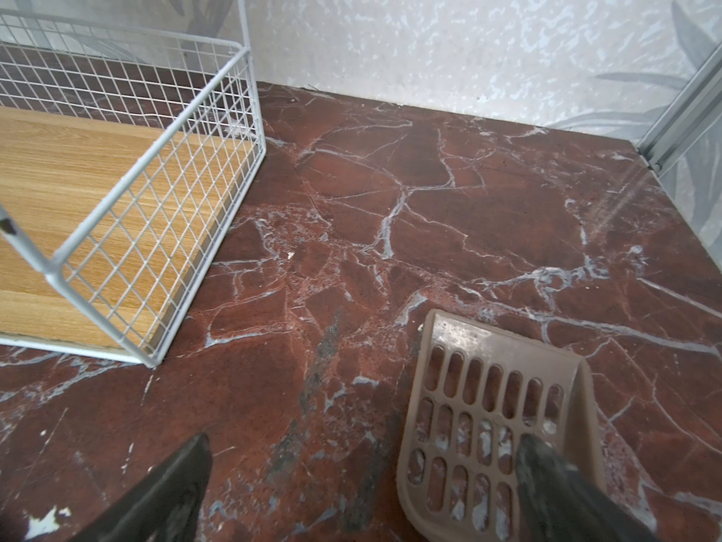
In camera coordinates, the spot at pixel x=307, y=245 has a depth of 22.6 cm.
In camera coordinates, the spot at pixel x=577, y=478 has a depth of 7.2 cm.
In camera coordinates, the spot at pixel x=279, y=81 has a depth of 40.1 cm.
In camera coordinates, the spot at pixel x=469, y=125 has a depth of 34.9 cm.
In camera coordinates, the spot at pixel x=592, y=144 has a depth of 34.9 cm.
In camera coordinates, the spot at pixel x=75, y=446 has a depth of 14.2 cm.
